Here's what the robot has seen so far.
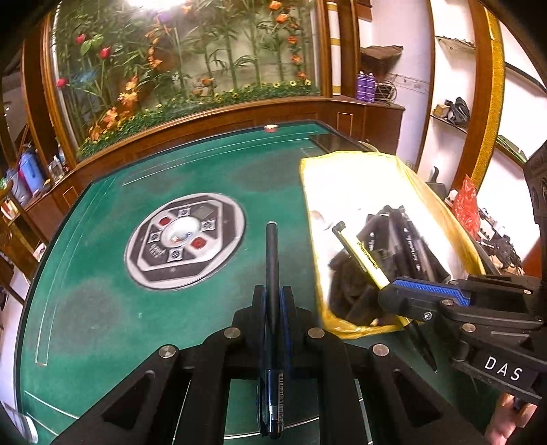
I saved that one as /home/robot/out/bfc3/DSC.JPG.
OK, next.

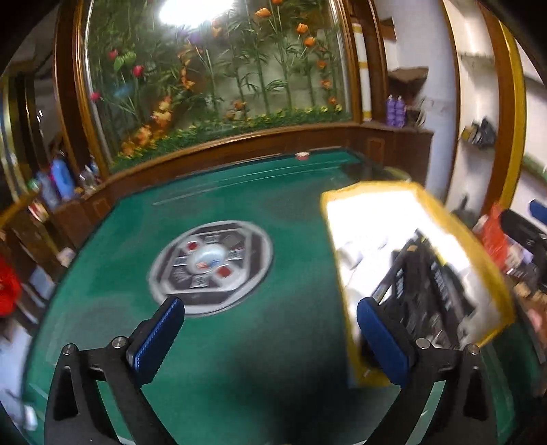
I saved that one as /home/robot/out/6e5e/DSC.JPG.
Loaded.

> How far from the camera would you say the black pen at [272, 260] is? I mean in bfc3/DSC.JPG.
13.9 cm
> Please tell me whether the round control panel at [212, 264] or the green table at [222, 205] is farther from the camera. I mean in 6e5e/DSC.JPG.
the green table
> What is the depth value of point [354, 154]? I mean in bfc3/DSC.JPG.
33.0 cm
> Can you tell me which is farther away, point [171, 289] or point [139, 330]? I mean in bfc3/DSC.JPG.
point [171, 289]
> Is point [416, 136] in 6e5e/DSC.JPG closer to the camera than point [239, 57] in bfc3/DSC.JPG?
nope
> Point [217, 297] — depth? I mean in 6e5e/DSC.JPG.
24.5 cm
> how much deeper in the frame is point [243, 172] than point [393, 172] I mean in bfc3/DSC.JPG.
9.4 cm
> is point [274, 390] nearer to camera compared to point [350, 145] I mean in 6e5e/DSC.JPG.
yep
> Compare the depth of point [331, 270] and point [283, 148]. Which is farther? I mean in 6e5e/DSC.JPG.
point [283, 148]
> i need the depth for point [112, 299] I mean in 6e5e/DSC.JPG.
25.7 cm
